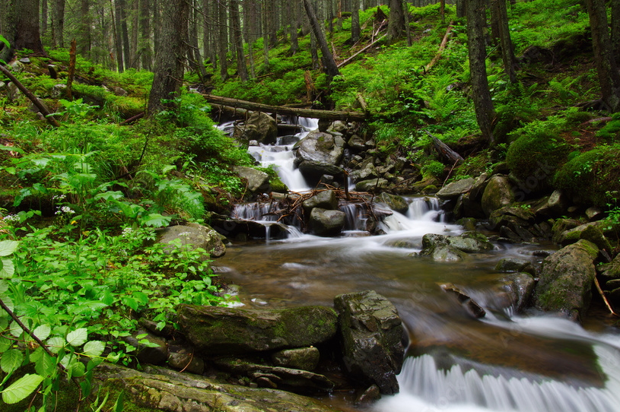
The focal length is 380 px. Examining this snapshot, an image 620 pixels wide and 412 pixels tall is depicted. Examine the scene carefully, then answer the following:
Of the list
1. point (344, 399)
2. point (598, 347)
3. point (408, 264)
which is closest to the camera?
point (344, 399)

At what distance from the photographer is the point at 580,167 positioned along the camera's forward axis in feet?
21.2

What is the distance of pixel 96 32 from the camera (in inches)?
954

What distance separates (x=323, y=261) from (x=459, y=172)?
5383mm

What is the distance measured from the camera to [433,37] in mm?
17945

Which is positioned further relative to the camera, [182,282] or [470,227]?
[470,227]

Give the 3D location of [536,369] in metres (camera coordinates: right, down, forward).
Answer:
(2.26, 1.63, 3.69)

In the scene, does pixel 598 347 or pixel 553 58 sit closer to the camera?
pixel 598 347

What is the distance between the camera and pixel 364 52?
19187 mm

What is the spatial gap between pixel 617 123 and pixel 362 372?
7.19 m

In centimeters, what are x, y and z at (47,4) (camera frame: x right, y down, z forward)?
(-2042, -1573, 2979)

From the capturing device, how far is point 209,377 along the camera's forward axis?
309cm

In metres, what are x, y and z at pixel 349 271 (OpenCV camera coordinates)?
(0.65, 1.06, 6.10)

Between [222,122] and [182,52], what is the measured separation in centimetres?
608

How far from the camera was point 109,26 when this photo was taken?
35073 millimetres

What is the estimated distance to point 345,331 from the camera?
12.1 ft

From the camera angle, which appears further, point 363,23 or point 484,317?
point 363,23

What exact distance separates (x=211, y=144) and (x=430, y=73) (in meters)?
10.3

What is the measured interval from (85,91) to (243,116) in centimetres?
586

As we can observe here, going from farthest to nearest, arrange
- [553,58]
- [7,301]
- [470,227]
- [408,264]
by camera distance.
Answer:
[553,58] > [470,227] > [408,264] > [7,301]

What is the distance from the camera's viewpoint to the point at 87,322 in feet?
8.87

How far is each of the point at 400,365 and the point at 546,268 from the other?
267 cm

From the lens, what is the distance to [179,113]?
28.3 ft
